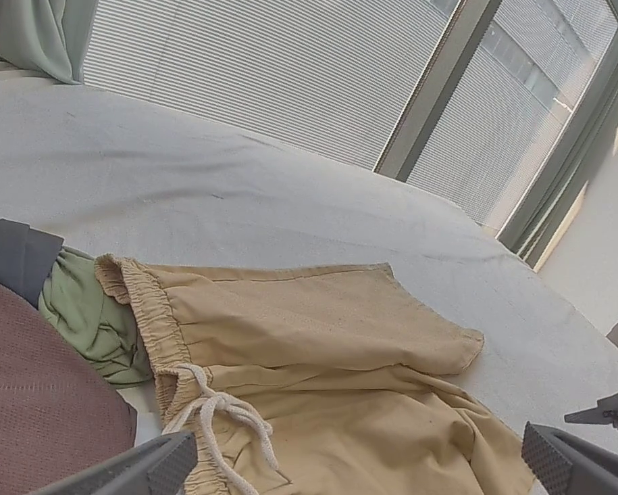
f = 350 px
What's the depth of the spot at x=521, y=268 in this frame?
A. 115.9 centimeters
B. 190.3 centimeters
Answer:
A
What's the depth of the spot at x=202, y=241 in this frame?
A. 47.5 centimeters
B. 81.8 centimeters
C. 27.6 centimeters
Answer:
A
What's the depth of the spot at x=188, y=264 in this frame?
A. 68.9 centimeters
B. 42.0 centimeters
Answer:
B
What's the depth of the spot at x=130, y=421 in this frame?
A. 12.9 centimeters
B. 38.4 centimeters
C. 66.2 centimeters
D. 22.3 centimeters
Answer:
D
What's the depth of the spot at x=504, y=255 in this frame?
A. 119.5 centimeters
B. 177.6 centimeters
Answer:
A
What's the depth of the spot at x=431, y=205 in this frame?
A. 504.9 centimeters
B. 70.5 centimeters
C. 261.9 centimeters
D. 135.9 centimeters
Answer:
D
